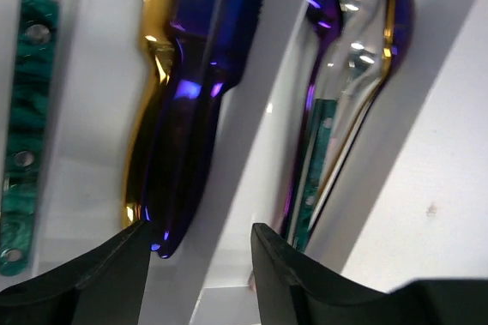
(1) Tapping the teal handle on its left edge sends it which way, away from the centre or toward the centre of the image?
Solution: Toward the centre
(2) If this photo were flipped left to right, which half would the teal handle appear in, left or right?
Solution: Right
